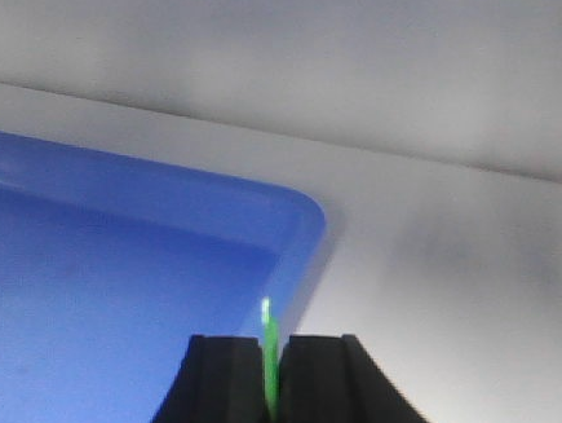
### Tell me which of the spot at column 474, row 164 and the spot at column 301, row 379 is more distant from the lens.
spot at column 474, row 164

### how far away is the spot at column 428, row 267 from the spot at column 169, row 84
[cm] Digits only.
28.4

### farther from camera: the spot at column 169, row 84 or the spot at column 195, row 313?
spot at column 169, row 84

